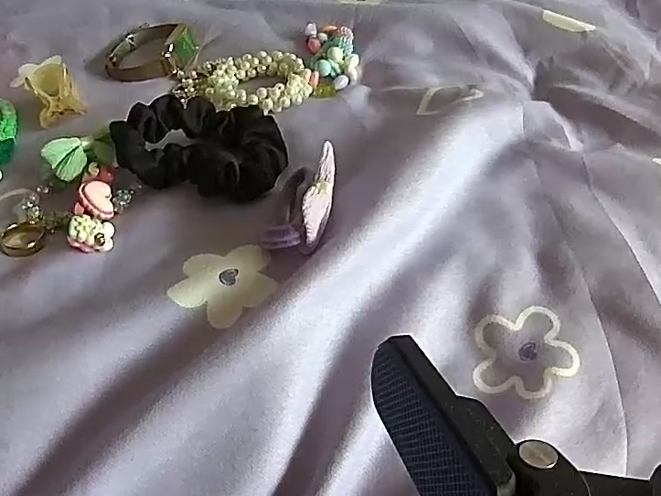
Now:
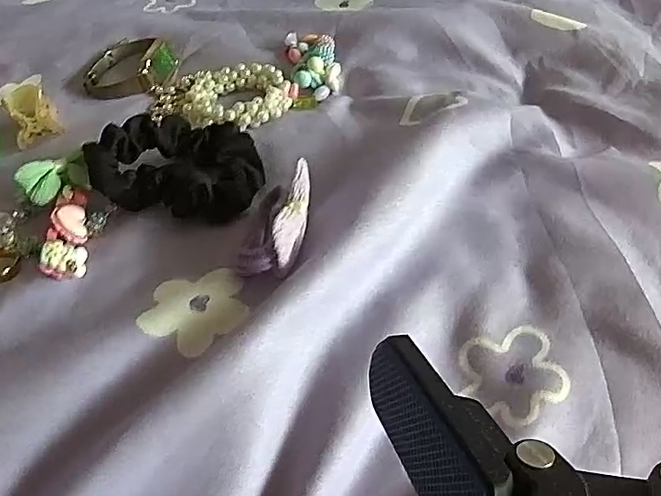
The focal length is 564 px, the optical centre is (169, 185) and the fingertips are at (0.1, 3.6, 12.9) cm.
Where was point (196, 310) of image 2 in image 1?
[225, 283]
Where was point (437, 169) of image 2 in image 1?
[453, 157]
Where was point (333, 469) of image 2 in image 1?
[359, 437]
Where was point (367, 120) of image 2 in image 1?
[385, 109]
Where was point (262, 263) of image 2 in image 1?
[291, 238]
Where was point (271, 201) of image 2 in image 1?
[295, 182]
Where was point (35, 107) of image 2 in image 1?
[58, 86]
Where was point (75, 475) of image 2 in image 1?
[104, 443]
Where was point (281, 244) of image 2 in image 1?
[310, 221]
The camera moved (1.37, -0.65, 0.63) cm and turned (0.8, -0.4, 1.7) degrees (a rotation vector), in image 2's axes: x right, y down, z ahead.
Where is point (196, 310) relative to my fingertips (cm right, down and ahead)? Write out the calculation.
Match in image 1: (225, 283)
Lens distortion: small
Corrected for the turn = (225, 283) rotated by (-0.8, 0.4, -1.7) degrees = (232, 289)
Disparity in x = 232 - 196 = 36 px
Pixels from centre = 232 - 169 = 63 px
Depth = (focal length · move right - pixels from centre · move ahead) / disparity = (564 · 1.37 - 63 · 0.63) / 36 = (772.68 - 39.69) / 36 = 732.99 / 36 = 20.4 cm
Right of the camera = (x - centre x) · depth / focal length = (196 - 169) · 20.4 / 564 = 1.0 cm
Down from the camera = (y - centre y) · depth / focal length = (310 - 185) · 20.4 / 564 = 4.5 cm
From the fingertips = (right, down, depth) - fingertips = (1.0, 4.5, 20.4) - (0.1, 3.6, 12.9) = (0.9, 0.9, 7.5) cm
Would the fingertips close on that exact spot? no
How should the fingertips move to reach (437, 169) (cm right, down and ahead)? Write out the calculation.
Match in image 1: (453, 157)
Lens distortion: too large to triangulate
Depth by eye ≈ 22.0 cm
Right of the camera ≈ 11.4 cm
Down from the camera ≈ -0.7 cm
From the fingertips = (right, down, depth) - fingertips = (11.4, -0.7, 22.0) - (0.1, 3.6, 12.9) = (11.3, -4.3, 9.1) cm
Would the fingertips close on that exact spot? no
